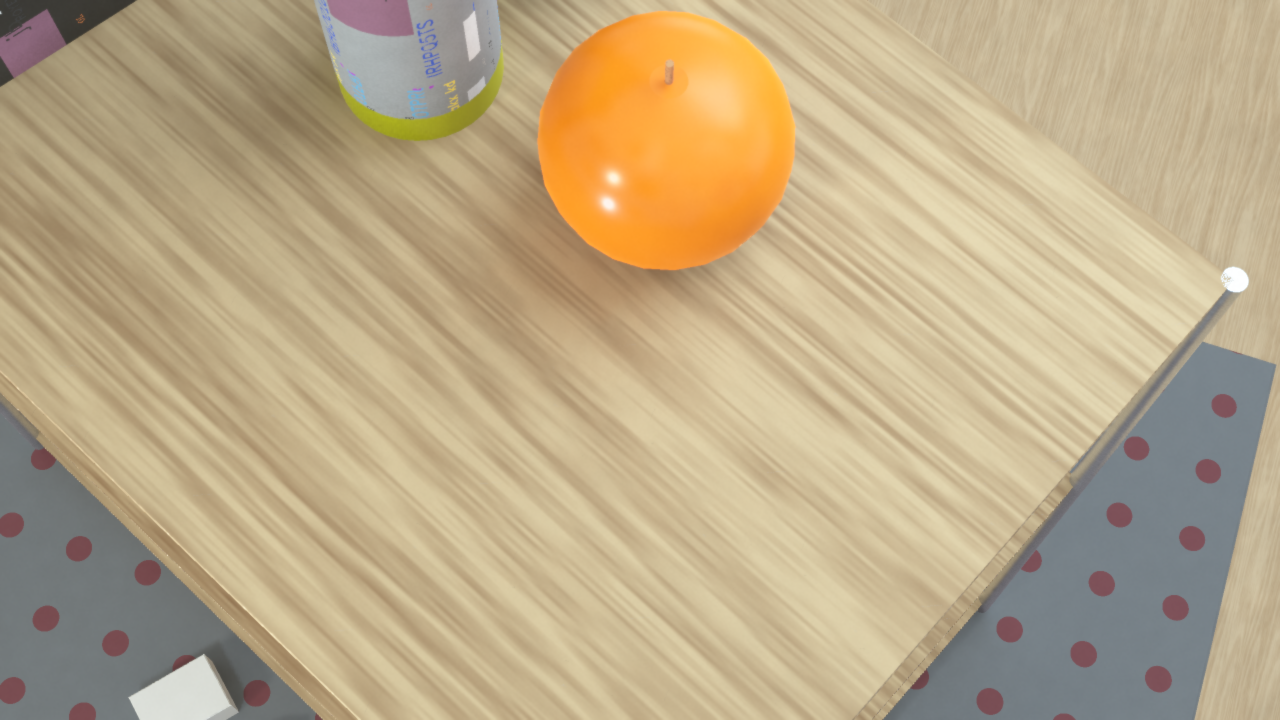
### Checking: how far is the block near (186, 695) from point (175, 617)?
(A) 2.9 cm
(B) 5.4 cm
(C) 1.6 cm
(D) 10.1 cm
B

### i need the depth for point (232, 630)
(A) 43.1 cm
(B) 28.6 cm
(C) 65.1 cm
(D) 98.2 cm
D

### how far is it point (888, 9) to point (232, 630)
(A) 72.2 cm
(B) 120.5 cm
B

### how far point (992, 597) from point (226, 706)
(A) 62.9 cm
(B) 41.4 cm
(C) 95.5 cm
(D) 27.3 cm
B

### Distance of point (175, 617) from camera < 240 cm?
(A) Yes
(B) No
A

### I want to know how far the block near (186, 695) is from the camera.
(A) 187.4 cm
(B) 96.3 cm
B

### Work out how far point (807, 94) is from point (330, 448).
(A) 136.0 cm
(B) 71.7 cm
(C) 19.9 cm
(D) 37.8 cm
C

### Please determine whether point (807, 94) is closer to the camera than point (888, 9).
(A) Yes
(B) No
A

